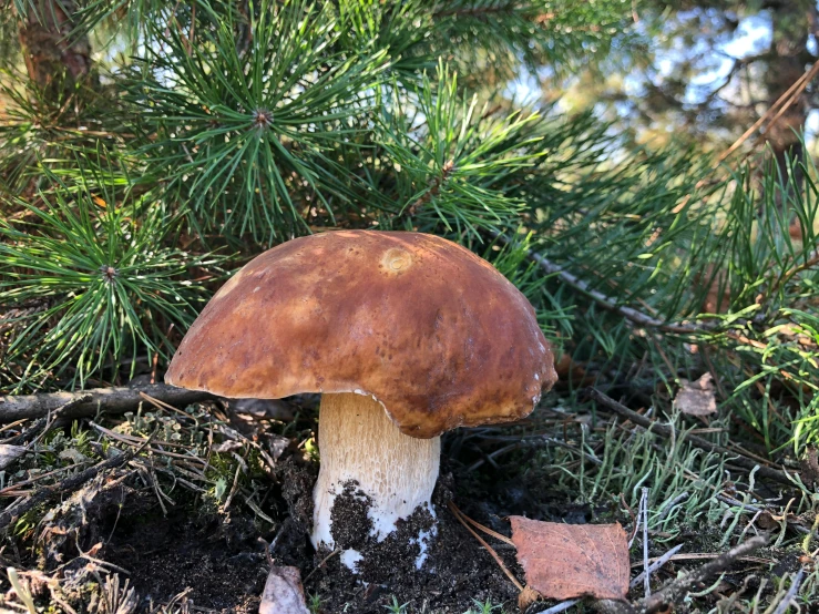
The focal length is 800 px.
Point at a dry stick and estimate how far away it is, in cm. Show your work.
Pixel: (688, 439)
Edge pixels: (586, 392), (792, 483)
Size in the image = √((792 − 586)² + (483 − 392)²) = 225 px
Real size ≈ 10.6 cm
Distance = focal length × real size ÷ size in the image = 800 × 10.6 ÷ 225 = 37.7 cm
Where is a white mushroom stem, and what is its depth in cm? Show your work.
Pixel: (370, 464)
Edge pixels: (334, 395), (398, 519)
Size in the image = √((398 − 334)² + (519 − 395)²) = 140 px
Real size ≈ 5.6 cm
Distance = focal length × real size ÷ size in the image = 800 × 5.6 ÷ 140 = 32.0 cm
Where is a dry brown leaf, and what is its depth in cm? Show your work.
Pixel: (573, 559)
Edge pixels: (512, 540), (628, 572)
Size in the image = √((628 − 512)² + (572 − 540)²) = 120 px
Real size ≈ 4.4 cm
Distance = focal length × real size ÷ size in the image = 800 × 4.4 ÷ 120 = 29.3 cm
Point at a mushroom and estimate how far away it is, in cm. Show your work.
Pixel: (371, 357)
Edge pixels: (188, 334), (554, 380)
Size in the image = √((554 − 188)² + (380 − 334)²) = 369 px
Real size ≈ 13.0 cm
Distance = focal length × real size ÷ size in the image = 800 × 13.0 ÷ 369 = 28.2 cm
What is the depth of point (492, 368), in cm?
28.0
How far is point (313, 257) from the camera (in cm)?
29.2
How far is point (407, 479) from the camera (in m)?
0.32
